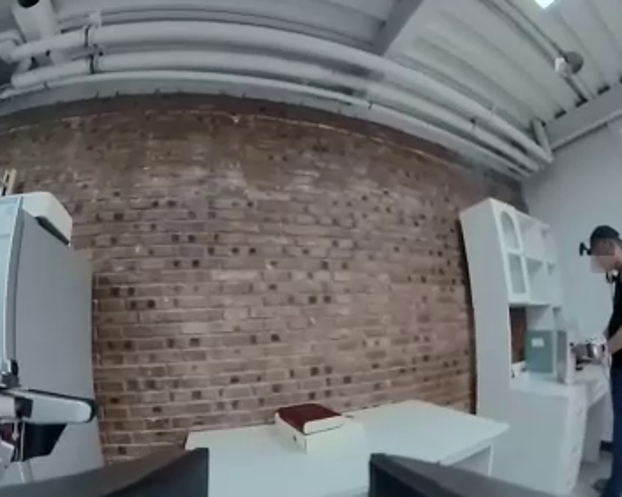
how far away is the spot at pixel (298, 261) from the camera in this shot 1307 millimetres
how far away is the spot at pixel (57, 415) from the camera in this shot 163 millimetres
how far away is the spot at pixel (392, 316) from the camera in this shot 1410 millimetres
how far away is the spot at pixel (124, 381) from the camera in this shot 851 millimetres
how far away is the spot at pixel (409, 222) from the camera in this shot 1664 millimetres
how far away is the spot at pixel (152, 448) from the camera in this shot 789 millimetres
